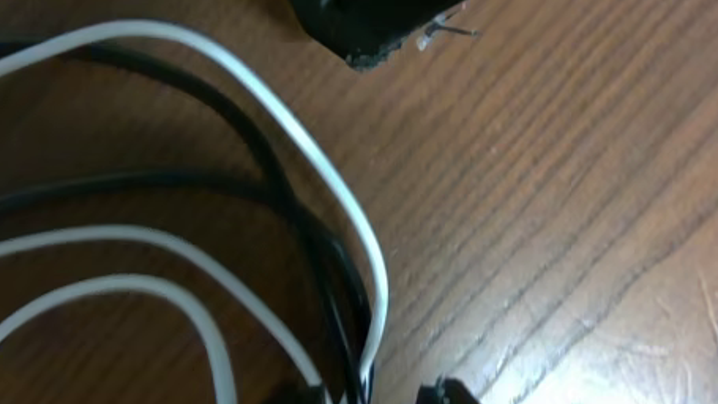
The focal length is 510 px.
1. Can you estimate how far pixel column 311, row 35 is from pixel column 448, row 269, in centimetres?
Looks like 6.6 centimetres.
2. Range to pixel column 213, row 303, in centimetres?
About 12.5 centimetres.
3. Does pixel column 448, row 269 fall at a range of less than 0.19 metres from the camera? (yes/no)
Yes
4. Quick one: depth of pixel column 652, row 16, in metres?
Close to 0.131 metres.
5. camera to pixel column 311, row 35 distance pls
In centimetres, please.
Roughly 12.6 centimetres from the viewpoint.
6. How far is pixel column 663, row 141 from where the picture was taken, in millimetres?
Maybe 130 millimetres.
